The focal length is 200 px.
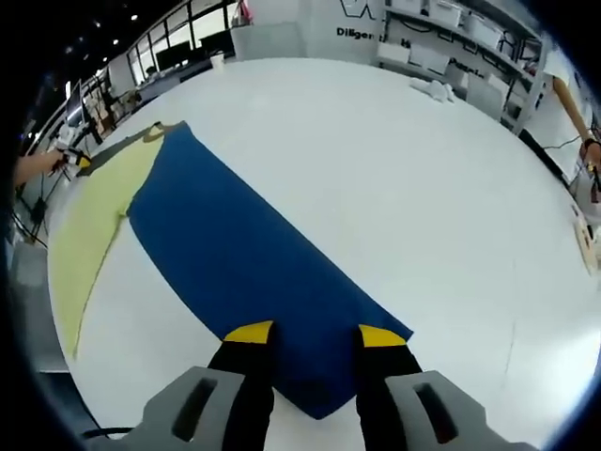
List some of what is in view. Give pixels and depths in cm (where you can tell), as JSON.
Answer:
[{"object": "long blue cloth panel", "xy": [235, 254], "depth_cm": 14.7}, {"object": "collar", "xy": [155, 132], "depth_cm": 28.4}, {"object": "yellow garment", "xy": [94, 225]}]

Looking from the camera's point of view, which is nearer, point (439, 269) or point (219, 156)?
point (439, 269)

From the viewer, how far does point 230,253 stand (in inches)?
5.80

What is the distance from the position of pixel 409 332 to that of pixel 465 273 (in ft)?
0.26

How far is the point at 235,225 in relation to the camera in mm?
160

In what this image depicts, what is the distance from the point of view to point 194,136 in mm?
249

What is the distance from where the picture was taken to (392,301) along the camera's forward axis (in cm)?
13.0

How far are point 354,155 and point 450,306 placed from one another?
18.4cm

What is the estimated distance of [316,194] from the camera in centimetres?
18.1

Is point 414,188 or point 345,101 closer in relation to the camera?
point 414,188

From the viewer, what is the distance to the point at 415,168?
205 mm

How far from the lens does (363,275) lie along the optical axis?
0.14 meters

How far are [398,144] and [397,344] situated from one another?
9.64 inches

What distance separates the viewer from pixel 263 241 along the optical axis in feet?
0.50

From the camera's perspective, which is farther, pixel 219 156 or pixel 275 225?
pixel 219 156

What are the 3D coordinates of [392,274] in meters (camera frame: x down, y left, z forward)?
(0.029, -0.061, 0.140)

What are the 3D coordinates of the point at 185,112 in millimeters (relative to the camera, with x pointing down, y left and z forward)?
(-287, 293, 326)

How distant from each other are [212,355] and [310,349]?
0.227 feet
